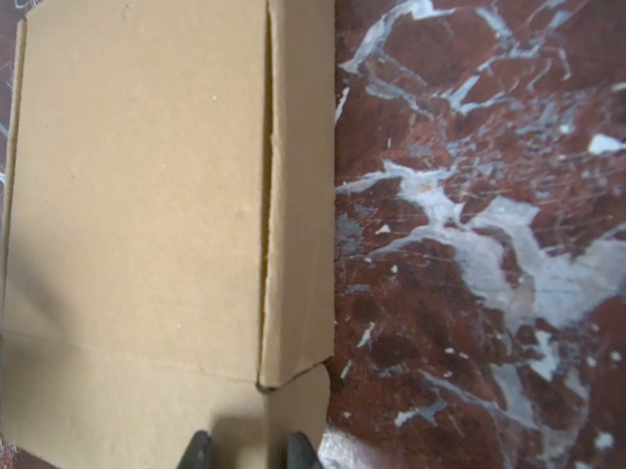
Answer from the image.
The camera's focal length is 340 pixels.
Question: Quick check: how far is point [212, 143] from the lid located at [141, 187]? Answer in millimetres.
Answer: 32

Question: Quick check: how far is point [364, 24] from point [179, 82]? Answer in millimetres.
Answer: 79

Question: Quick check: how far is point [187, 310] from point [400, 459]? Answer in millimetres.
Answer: 88

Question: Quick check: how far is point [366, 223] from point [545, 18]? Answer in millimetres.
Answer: 77

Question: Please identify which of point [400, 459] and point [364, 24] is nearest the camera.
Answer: point [400, 459]

